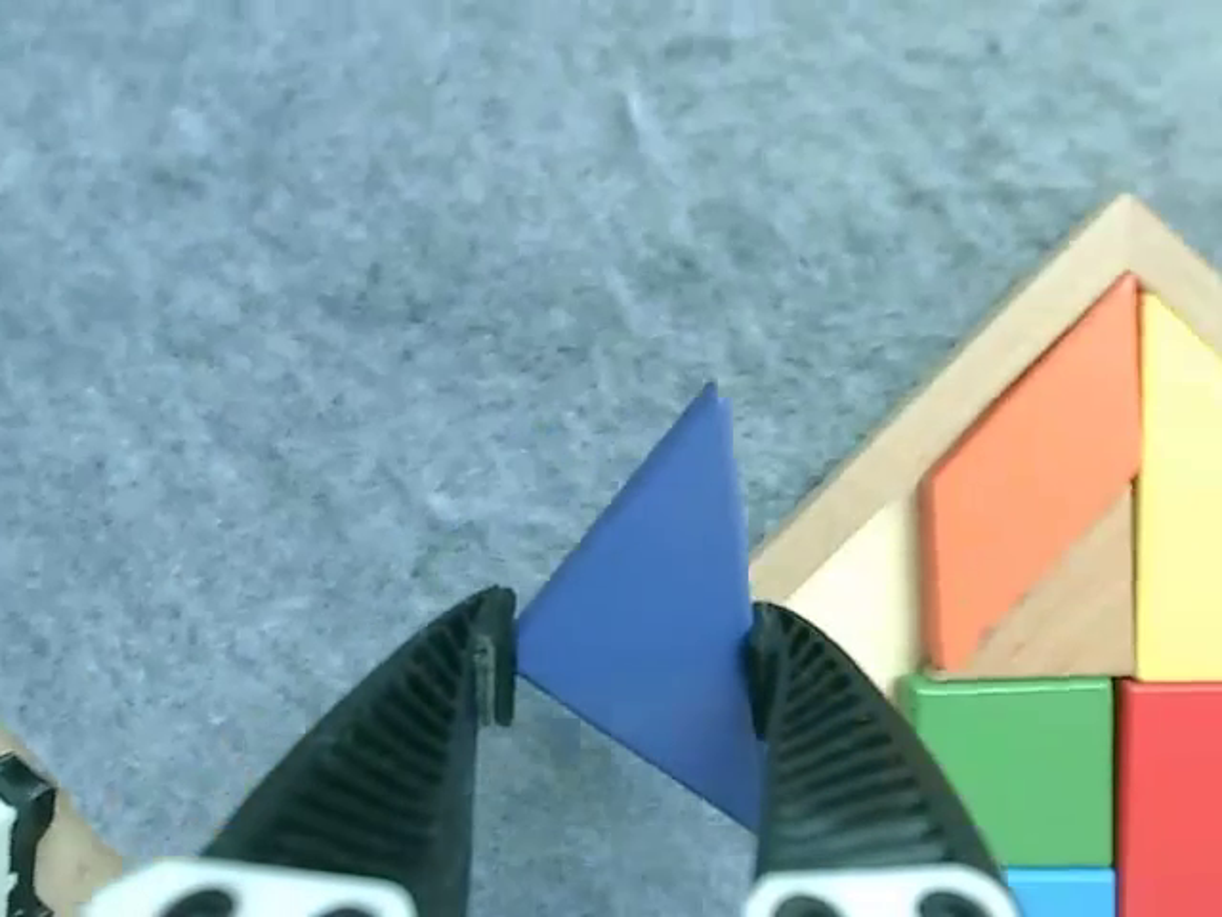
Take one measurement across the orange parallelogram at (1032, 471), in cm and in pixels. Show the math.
Real size ≈ 2.7 cm
Endpoints: (978, 421), (1089, 524)
Size in the image = √((1089 − 978)² + (524 − 421)²) = 151 px
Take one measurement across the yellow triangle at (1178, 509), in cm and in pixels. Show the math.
Real size ≈ 6.5 cm
Endpoints: (1178, 316), (1178, 681)
Size in the image = 681 − 316 = 365 px
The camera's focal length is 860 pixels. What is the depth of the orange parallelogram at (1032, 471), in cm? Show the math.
Distance = focal length × real size / size in the image = 860 × 2.7 / 151 = 15.4 cm
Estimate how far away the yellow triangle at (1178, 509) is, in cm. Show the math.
Distance = focal length × real size / size in the image = 860 × 6.5 / 365 = 15.3 cm
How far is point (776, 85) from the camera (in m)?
0.159
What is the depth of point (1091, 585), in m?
0.155
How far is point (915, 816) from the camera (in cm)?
8.5
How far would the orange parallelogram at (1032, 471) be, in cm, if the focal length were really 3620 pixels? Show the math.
Distance = focal length × real size / size in the image = 3620 × 2.7 / 151 = 64.7 cm
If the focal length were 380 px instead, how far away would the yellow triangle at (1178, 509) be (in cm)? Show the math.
Distance = focal length × real size / size in the image = 380 × 6.5 / 365 = 6.8 cm
